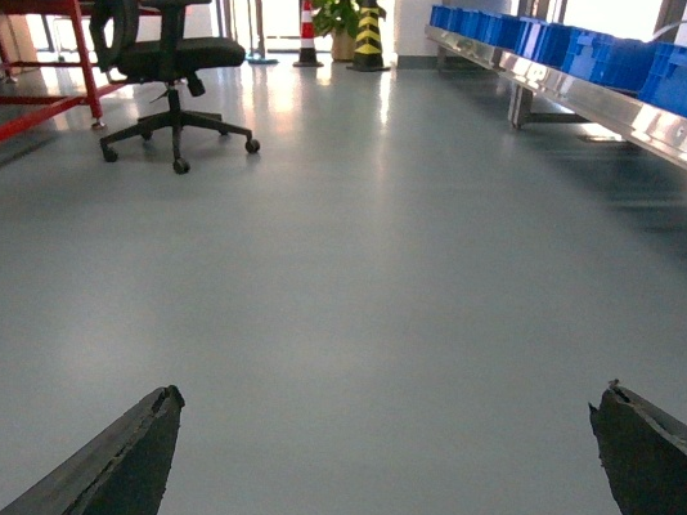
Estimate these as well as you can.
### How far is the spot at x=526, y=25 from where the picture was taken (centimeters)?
230.0 centimeters

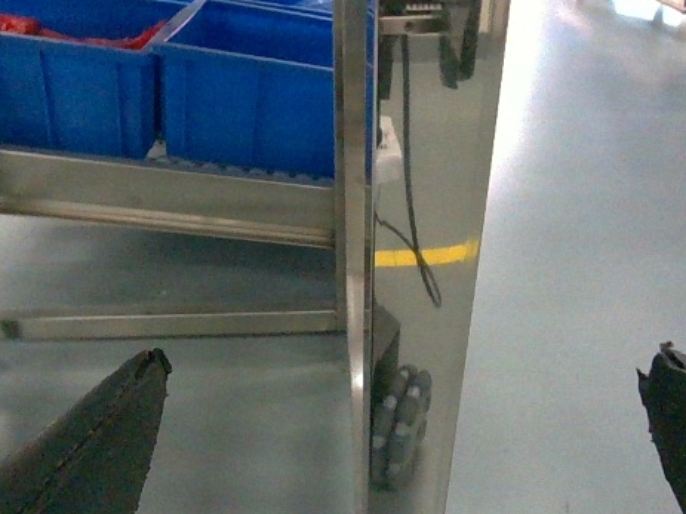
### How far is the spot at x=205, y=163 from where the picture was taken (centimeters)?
90.1 centimeters

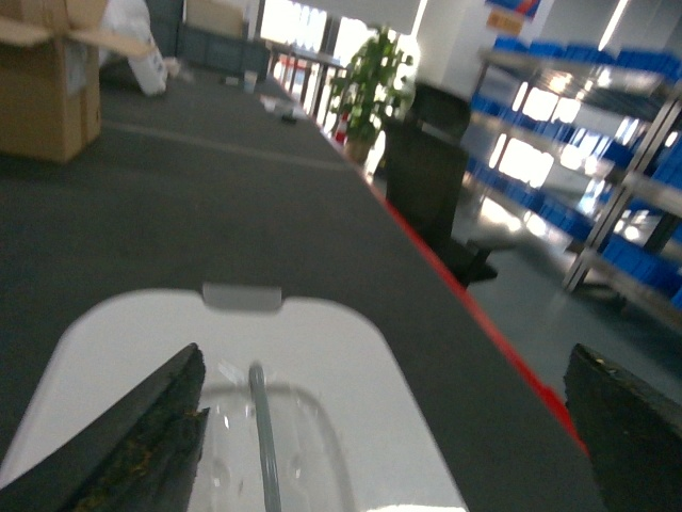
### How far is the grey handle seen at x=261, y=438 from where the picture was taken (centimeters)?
25.7 centimeters

